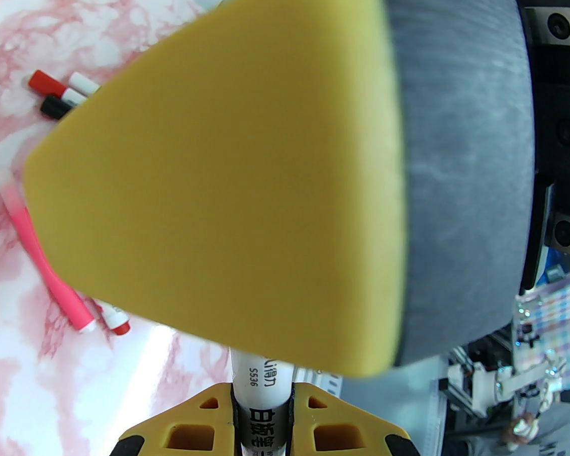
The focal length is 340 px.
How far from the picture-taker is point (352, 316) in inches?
1.05

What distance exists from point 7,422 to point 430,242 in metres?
0.244

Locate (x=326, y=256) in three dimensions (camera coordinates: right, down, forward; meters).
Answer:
(0.003, 0.002, 0.026)

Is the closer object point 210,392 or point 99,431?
point 210,392

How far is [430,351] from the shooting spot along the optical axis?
0.032m

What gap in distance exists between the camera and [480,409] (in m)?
0.732

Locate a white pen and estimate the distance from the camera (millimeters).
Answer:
(257, 380), 70 millimeters

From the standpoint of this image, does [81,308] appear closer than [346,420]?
No

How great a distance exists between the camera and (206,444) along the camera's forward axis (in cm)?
7.0

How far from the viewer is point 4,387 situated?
136mm

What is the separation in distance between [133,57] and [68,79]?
9.0cm

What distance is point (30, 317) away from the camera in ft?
0.555

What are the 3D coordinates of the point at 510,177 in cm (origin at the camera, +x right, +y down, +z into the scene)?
(2.6, -0.6, 3.2)

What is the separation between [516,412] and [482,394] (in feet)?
7.245

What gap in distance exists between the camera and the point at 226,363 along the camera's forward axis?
0.914 ft

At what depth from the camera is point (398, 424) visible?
1.508 feet

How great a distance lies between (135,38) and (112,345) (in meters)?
0.327

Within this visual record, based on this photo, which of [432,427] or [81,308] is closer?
[81,308]
